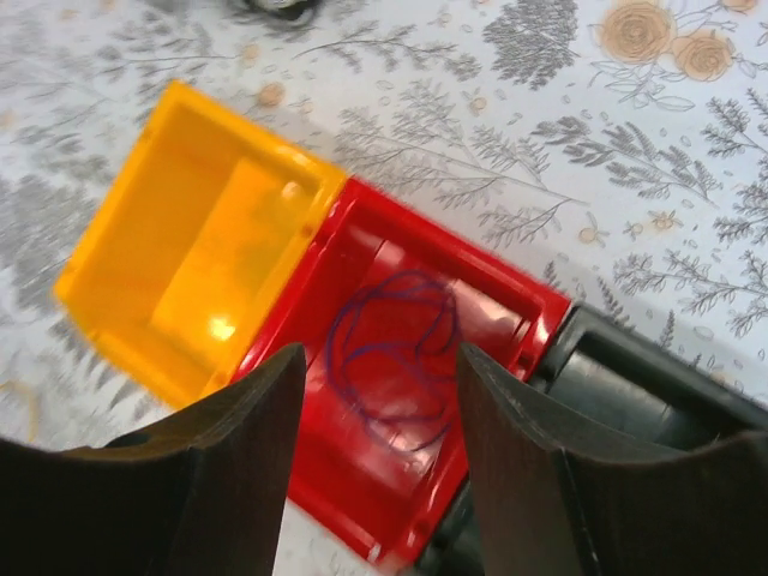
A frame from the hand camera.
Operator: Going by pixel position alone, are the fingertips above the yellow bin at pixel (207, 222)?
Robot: no
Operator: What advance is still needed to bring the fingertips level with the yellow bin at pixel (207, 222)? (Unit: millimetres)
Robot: 170 mm
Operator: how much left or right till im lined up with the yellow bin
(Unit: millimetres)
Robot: left: 125 mm
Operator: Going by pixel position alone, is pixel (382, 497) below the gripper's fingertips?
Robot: yes
